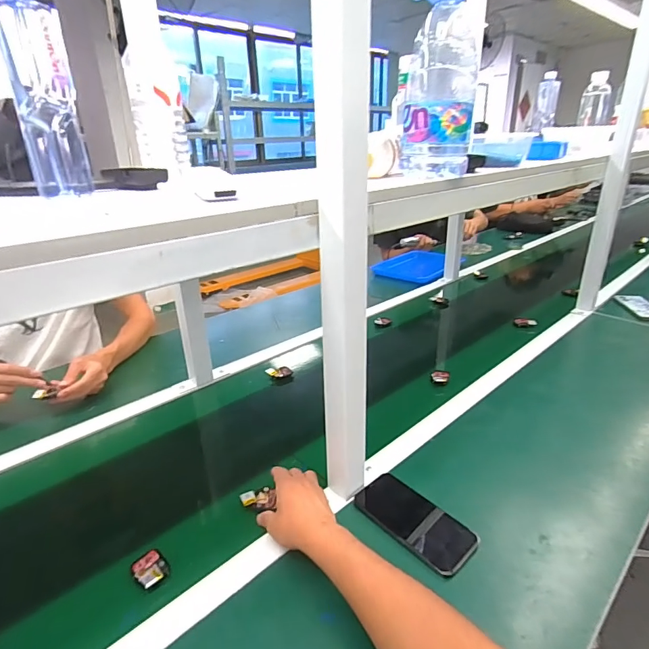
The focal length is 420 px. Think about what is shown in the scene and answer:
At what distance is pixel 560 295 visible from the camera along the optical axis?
128.4 centimetres

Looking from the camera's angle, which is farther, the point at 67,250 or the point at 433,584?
the point at 433,584

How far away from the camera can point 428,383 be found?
0.88 m

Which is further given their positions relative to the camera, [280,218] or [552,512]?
[552,512]

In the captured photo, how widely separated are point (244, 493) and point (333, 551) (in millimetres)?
192

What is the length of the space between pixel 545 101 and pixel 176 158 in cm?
113.6

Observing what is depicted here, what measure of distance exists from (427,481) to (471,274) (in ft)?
3.17

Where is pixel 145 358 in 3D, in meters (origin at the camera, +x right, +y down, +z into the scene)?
(-0.449, 0.085, 1.061)

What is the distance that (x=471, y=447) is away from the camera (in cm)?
70.4

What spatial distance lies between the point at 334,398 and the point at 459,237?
0.99 m

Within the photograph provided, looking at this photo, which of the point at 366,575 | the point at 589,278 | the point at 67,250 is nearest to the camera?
the point at 67,250

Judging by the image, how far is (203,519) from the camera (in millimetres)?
566

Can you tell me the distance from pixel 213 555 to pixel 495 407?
54.4 cm

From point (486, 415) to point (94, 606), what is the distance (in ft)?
2.12

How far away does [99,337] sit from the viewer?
1.12m

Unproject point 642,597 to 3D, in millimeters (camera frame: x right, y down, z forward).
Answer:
(796, 682, 1061)

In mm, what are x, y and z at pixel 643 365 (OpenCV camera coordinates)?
(782, 100, 1041)

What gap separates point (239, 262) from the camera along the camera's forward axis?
41.9 centimetres

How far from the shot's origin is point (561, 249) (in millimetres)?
2275

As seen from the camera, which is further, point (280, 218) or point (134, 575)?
point (134, 575)

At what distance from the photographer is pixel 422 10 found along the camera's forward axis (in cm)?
57.4

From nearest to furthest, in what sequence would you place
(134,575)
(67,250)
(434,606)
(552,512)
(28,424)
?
1. (67,250)
2. (434,606)
3. (134,575)
4. (552,512)
5. (28,424)

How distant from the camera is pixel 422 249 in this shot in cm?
167.9
